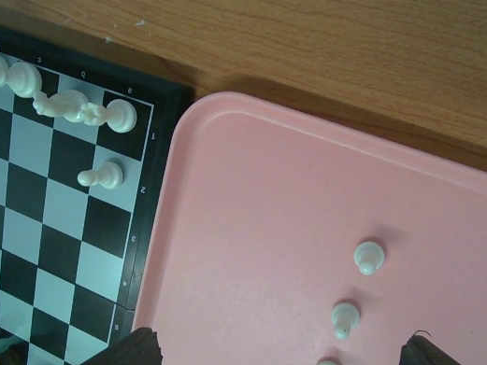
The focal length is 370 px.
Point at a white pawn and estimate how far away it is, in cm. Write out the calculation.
Pixel: (108, 176)
Edge pixels: (78, 175), (122, 175)
Apparent size = 122 - 78 = 44 px
True size ≈ 2.5 cm
Distance = focal length × true size / apparent size = 370 × 2.5 / 44 = 21.0 cm
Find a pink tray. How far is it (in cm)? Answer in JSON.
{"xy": [275, 190], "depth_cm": 20.3}
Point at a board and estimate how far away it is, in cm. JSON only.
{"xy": [64, 245], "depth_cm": 23.7}
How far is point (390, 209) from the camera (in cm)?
18.9
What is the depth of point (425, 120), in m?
0.18
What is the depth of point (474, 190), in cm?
17.6
